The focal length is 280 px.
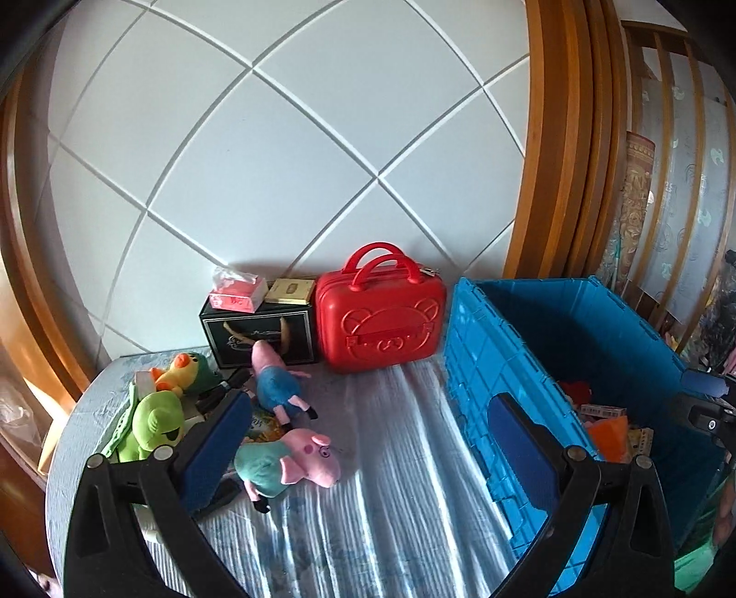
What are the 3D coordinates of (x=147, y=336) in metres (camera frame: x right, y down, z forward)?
(-0.691, 0.075, 0.688)

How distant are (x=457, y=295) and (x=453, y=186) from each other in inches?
15.38

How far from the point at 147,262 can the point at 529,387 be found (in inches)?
34.17

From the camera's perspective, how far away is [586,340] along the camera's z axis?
0.55 metres

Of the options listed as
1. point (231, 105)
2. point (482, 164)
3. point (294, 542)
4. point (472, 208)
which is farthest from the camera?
point (472, 208)

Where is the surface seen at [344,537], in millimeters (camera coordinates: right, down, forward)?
(-39, 385, 370)

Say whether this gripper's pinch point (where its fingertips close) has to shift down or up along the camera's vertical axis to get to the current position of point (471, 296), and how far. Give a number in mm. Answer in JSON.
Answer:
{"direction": "up", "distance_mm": 60}

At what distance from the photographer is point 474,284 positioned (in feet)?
1.53

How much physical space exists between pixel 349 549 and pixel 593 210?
45.19 inches

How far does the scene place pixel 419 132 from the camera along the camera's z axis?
601mm

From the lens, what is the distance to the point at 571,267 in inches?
32.02

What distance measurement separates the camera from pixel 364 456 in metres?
0.51

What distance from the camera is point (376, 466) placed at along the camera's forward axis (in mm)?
492

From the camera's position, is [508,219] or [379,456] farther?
[508,219]

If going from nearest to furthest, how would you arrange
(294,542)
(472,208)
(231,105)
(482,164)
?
(294,542) → (231,105) → (482,164) → (472,208)

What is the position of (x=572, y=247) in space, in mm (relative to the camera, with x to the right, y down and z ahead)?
(726, -230, 793)

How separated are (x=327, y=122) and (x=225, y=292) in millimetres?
452

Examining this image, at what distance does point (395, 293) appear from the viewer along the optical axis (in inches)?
23.58

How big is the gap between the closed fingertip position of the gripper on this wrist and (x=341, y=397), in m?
0.53

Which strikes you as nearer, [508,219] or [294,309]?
[294,309]

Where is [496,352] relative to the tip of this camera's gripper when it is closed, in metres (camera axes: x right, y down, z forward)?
(0.182, 0.023, 0.238)

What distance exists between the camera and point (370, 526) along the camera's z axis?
0.39 meters

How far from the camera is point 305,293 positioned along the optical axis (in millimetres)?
649

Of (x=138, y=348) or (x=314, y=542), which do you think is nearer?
(x=314, y=542)

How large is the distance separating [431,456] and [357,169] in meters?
0.67

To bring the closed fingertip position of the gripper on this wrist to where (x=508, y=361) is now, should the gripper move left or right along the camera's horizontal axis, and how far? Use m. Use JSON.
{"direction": "right", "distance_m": 0.189}

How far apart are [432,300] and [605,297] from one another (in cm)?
43.8
